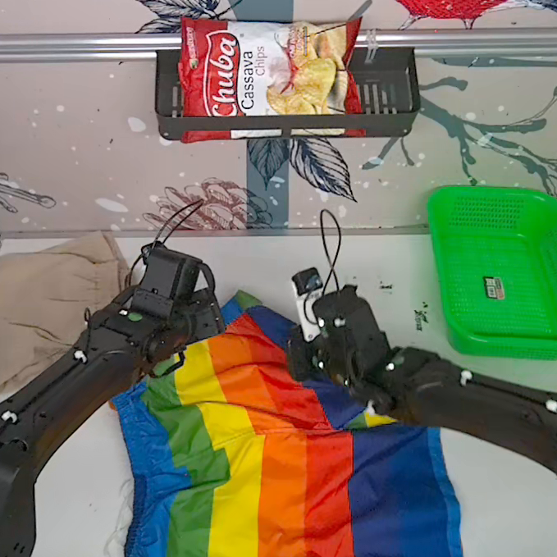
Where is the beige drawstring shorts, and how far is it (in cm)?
(54, 285), 111.3 cm
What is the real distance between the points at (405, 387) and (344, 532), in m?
0.302
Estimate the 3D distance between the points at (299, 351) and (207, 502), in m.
0.259
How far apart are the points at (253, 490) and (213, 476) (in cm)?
6.3
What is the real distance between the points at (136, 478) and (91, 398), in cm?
35.0
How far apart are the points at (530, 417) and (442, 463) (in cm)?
42.2
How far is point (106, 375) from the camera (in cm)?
58.1
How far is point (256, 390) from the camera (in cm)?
97.0
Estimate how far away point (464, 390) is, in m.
0.592
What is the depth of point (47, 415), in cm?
50.6
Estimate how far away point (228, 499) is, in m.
0.862
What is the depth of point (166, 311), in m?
0.689
